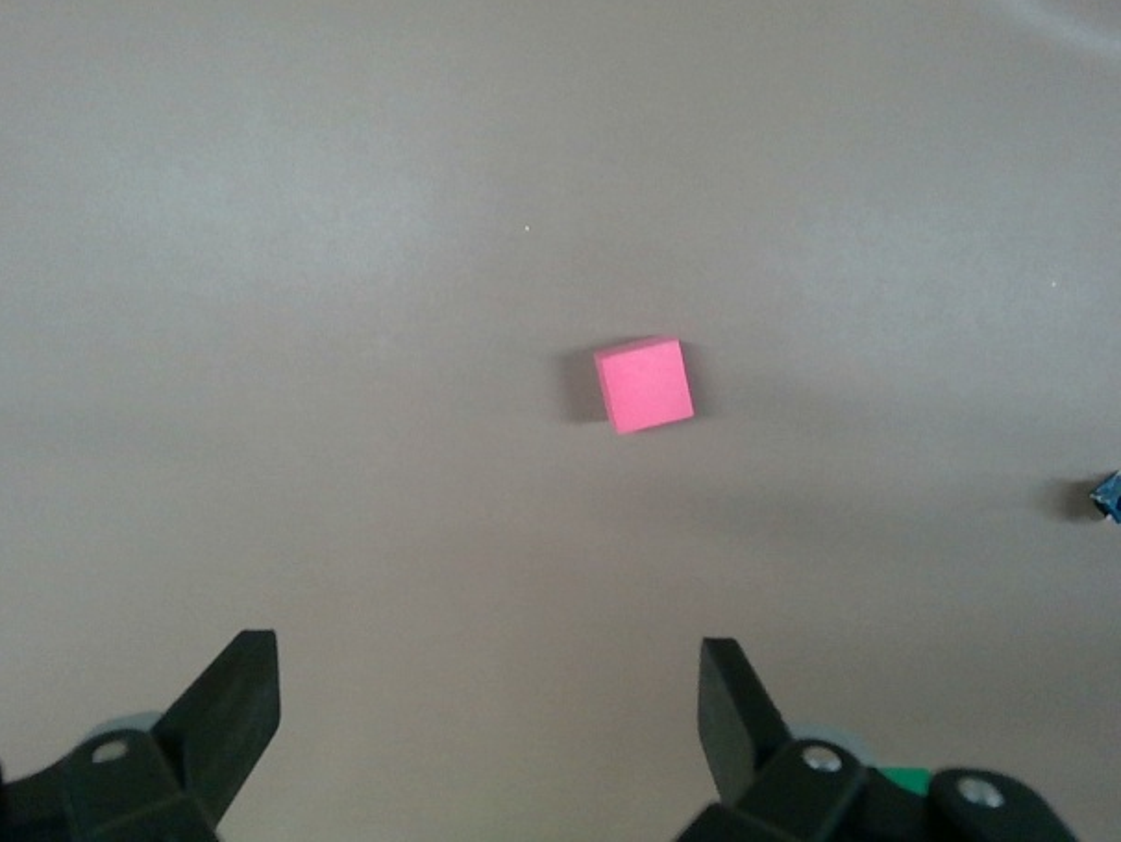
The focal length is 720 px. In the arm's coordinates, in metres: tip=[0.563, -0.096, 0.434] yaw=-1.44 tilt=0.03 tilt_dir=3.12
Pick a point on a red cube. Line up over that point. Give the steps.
Red cube: at (644, 383)
Where the gripper would land: (525, 419)
Gap right in the image ≈ 0.091 m
Gap up in the image ≈ 0.033 m
Image right, in the arm's axes = (cos(yaw), sin(yaw)) = (cos(-1.44), sin(-1.44)) = (0.130, -0.991)
Image up, in the arm's axes = (-sin(yaw), cos(yaw)) = (0.991, 0.130)
Move = gap right × image right + gap up × image up = 0.091 × (0.130, -0.991) + 0.033 × (0.991, 0.130) = (0.045, -0.086) m
Goal = tip + move = (0.563, -0.096) + (0.045, -0.086) = (0.608, -0.182) m
Distance to move = √(0.045² + (-0.086)²) = 0.097 m
Lined up already (within 0.02 m)? 0.097 ≥ 0.02, so no
